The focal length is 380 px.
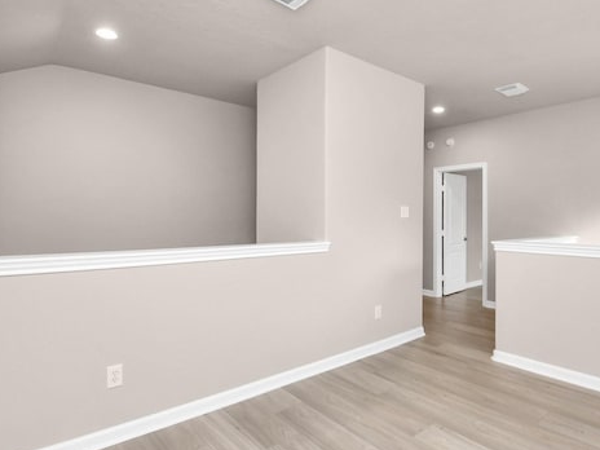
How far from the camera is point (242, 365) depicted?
2.75 metres

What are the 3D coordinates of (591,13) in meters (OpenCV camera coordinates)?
(1.97, -1.43, 2.32)

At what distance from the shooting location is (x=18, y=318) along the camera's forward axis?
2.06 m

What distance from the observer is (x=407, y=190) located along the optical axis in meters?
3.76

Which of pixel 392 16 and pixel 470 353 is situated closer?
pixel 392 16

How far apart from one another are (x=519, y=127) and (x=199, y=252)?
174 inches

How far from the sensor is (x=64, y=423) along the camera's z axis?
7.10ft

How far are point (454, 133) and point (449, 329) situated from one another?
2991mm

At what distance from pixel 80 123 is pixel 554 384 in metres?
4.75

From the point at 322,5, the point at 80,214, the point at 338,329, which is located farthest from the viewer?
the point at 80,214

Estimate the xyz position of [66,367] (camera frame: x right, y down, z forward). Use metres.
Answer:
(-1.23, 0.77, 2.17)

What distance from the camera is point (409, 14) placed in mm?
2532

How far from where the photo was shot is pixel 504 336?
3148 mm

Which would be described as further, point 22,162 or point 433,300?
point 433,300

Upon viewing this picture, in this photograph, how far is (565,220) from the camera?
425cm

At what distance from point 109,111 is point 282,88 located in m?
1.79

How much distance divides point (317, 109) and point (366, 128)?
518 mm

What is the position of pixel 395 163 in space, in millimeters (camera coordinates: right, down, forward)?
(958, -611, 3646)

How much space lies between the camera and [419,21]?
8.55 ft

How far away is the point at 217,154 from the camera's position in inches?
186

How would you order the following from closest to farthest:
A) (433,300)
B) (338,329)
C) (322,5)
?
(322,5) → (338,329) → (433,300)

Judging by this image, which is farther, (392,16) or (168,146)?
(168,146)

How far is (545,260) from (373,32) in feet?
7.50
